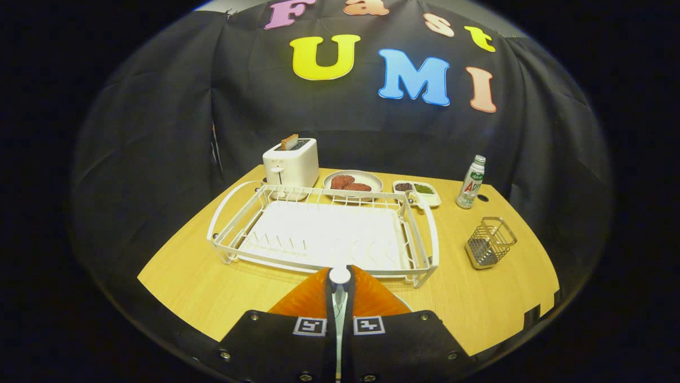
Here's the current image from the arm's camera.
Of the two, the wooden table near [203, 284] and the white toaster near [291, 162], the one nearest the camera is the wooden table.
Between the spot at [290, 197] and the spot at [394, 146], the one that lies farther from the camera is the spot at [394, 146].
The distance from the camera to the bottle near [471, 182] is 45.9 cm.
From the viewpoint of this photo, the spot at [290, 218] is 45.3 cm away.
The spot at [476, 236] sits 32.5 cm from the camera.
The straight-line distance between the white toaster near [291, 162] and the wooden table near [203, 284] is 39.4 cm.
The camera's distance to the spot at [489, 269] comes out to 26.7 cm.
